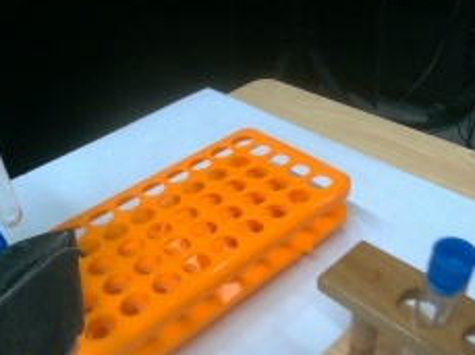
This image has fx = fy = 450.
Please tell me how long the blue cap @ (x=455, y=256) is. -> 2.1 cm
Which object, the orange plastic rack @ (x=189, y=239) or the blue cap @ (x=455, y=256), has more distance to the camera? -> the orange plastic rack
